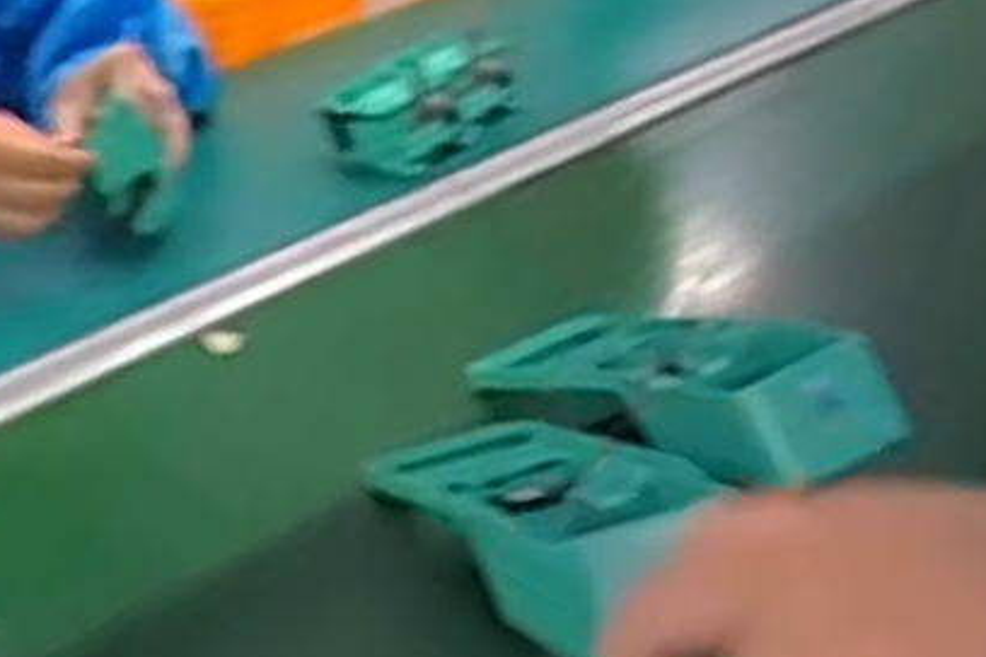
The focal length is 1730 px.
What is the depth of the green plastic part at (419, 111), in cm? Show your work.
Opposite edges: (336, 158), (511, 65)
Actual size ≈ 12.6 cm
Size in the image = sqrt((511 - 336)^2 + (158 - 65)^2) = 198 px
Depth = focal length * actual size / size in the image = 1730 * 12.6 / 198 = 110.1 cm
